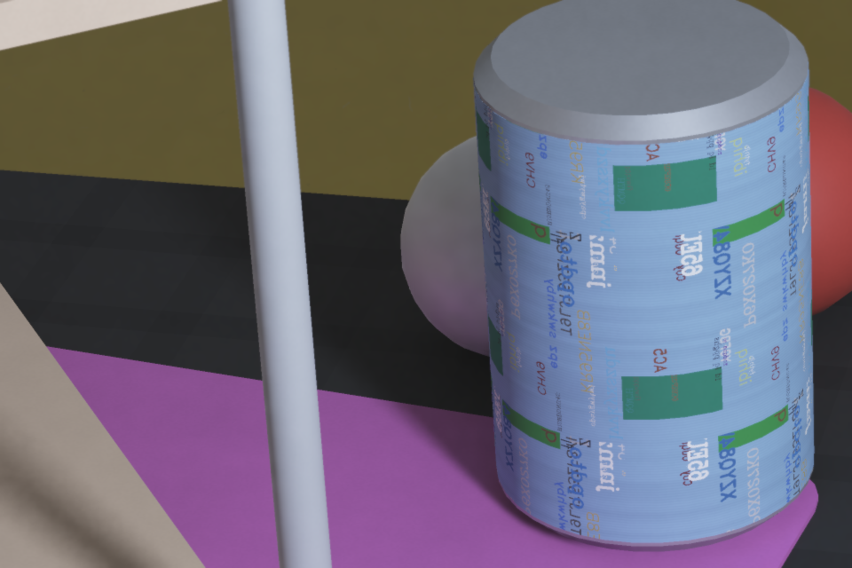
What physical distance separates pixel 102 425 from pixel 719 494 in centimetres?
15.4

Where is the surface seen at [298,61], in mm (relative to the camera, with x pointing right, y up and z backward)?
(-87, 151, -2652)

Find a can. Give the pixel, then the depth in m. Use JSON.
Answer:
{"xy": [648, 268], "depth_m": 0.845}

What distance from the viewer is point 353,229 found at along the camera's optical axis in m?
1.035

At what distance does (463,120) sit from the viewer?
255.7 centimetres

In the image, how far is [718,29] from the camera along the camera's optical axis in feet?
2.846

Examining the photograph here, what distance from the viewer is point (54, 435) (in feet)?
3.044

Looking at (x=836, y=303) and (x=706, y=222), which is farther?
(x=836, y=303)

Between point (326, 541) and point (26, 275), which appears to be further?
point (26, 275)

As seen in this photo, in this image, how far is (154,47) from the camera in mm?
2686

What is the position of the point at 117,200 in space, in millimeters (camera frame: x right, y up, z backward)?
(-84, 23, -1059)

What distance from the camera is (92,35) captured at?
2.709 meters

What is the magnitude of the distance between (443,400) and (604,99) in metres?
0.136

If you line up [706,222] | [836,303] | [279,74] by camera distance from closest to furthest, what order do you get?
[279,74]
[706,222]
[836,303]

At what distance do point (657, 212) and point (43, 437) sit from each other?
174mm

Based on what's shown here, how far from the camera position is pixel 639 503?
873 millimetres

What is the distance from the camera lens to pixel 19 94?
2632 mm

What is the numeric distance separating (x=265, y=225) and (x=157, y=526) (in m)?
0.154
